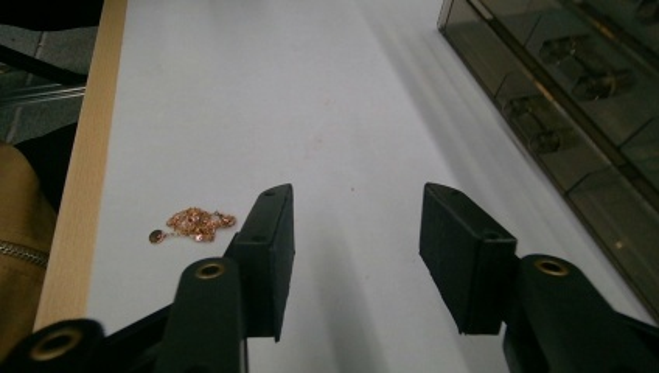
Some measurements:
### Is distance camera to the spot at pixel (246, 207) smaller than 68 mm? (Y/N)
N

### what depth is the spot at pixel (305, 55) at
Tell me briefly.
Roughly 231 mm from the viewpoint.

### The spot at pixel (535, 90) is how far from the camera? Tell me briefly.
Looks like 169 mm.

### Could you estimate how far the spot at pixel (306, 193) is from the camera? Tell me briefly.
Somewhere near 173 mm.

